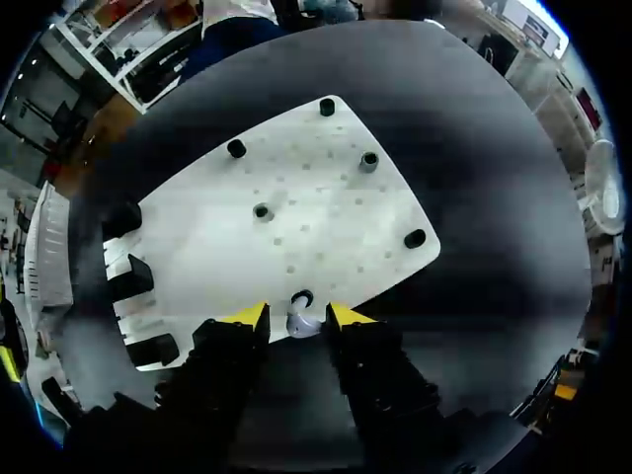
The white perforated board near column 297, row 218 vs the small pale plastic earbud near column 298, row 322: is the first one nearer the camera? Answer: No
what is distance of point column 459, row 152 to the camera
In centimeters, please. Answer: 14.1cm
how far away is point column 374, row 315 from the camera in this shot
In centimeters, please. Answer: 12.4cm
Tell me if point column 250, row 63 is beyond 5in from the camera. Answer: Yes
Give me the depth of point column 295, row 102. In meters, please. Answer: 0.168m
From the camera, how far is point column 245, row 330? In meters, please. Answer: 0.078m
